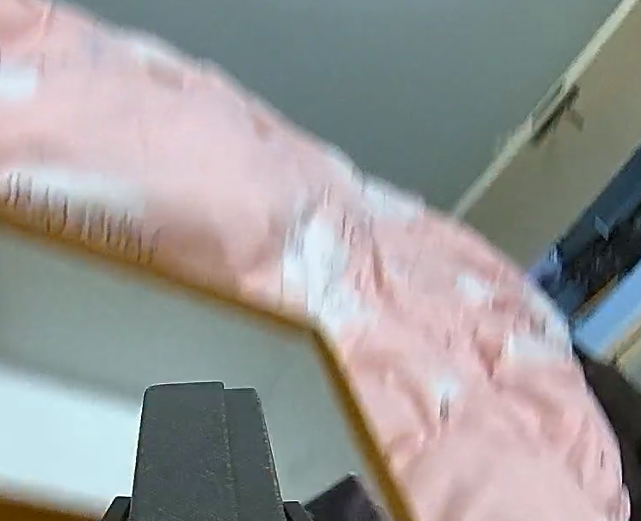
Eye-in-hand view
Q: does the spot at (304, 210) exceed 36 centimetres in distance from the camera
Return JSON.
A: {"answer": true}
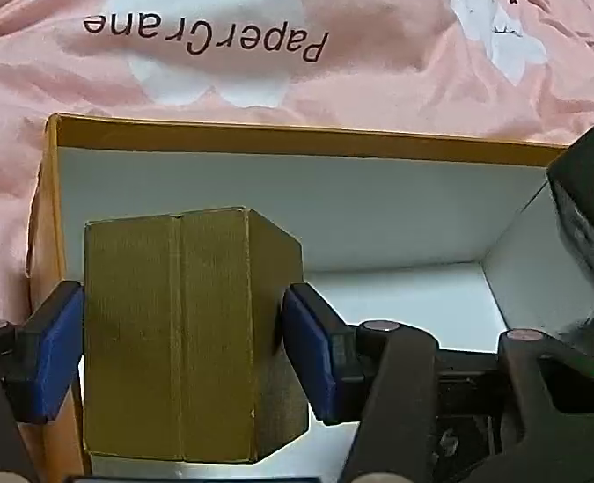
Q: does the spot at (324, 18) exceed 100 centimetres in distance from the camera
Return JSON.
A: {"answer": false}
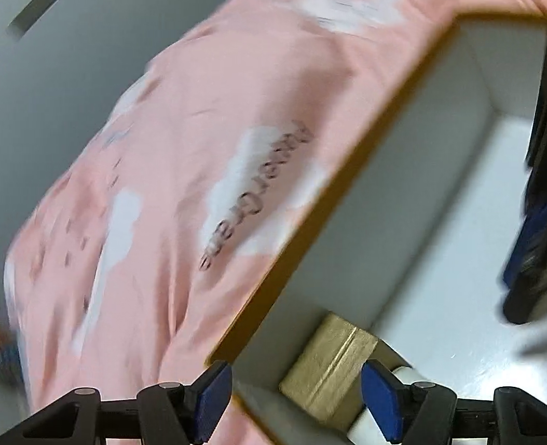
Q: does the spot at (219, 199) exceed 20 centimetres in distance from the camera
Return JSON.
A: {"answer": true}
